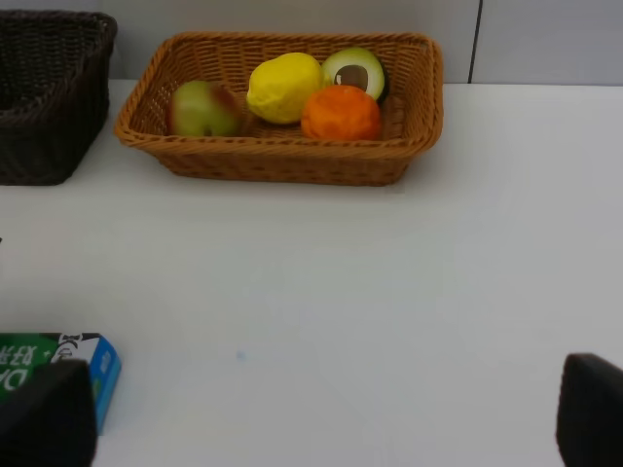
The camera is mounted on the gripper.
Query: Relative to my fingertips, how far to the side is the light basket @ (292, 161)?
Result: Left 0.019 m
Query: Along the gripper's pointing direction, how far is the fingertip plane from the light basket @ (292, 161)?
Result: 0.412 m
